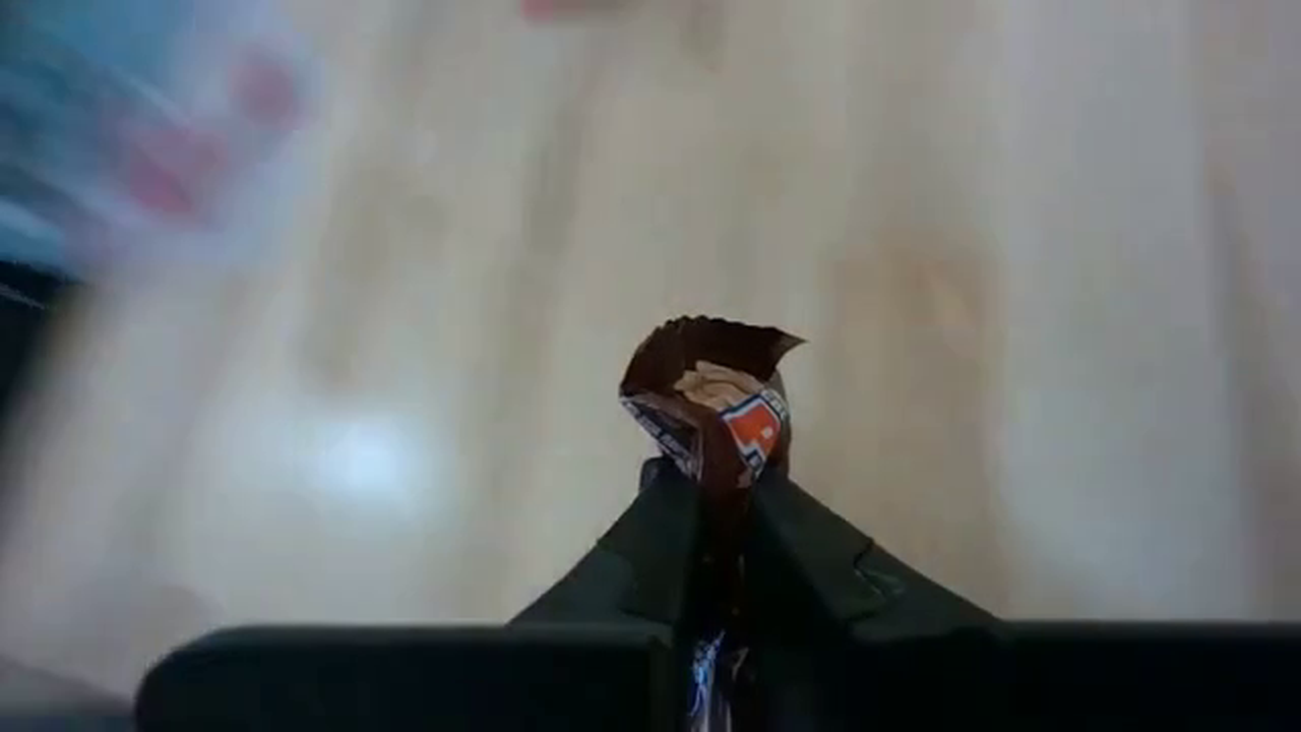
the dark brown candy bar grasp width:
2.7 cm
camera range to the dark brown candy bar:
10.5 cm
